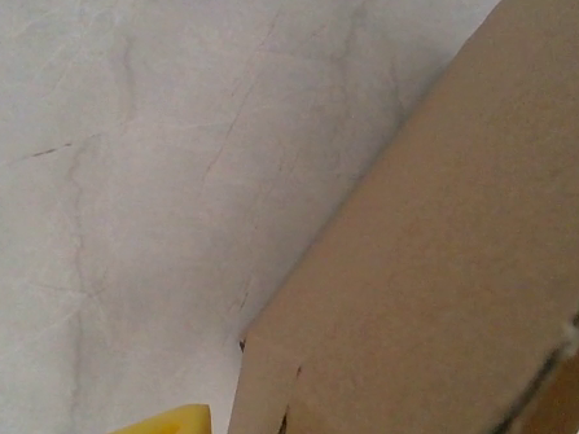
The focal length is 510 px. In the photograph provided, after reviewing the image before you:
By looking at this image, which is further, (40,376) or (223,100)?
(223,100)

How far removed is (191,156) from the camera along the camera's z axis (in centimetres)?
24.6

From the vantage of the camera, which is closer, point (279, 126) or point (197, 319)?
point (197, 319)

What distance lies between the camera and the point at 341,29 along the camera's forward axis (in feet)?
0.919

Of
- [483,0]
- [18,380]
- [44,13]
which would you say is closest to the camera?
[18,380]

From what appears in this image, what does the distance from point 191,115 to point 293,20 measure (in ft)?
0.254

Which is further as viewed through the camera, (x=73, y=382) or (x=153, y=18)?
(x=153, y=18)

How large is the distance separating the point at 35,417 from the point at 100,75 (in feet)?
0.521

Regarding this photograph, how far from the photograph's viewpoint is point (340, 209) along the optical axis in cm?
26.6

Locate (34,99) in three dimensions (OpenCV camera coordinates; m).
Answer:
(-0.118, -0.055, 0.227)

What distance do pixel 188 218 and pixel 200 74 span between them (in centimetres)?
7.2

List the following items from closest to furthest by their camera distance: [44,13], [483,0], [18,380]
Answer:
[18,380] → [44,13] → [483,0]

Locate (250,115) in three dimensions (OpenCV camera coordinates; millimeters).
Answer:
(-20, -51, 258)

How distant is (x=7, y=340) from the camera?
21.0 cm

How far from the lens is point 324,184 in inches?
10.43

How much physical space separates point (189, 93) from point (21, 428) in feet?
0.563

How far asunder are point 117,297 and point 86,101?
9.3 cm

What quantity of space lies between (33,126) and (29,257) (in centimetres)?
6.0

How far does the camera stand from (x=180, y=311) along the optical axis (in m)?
0.234

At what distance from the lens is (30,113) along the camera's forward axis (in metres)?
0.226

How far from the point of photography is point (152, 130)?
242 mm

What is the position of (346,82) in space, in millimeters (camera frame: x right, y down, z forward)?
(30, -71, 277)

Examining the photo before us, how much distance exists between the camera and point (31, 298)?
0.215m
